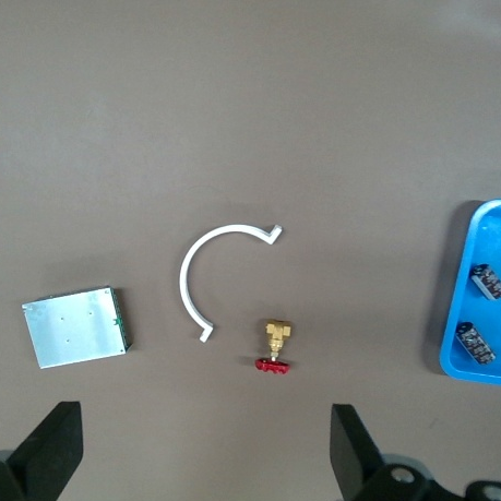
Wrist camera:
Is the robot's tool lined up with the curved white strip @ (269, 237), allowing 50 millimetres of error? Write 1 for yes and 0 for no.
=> 0
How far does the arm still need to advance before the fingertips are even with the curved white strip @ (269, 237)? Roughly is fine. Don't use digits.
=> Four hundred thirty-three millimetres.
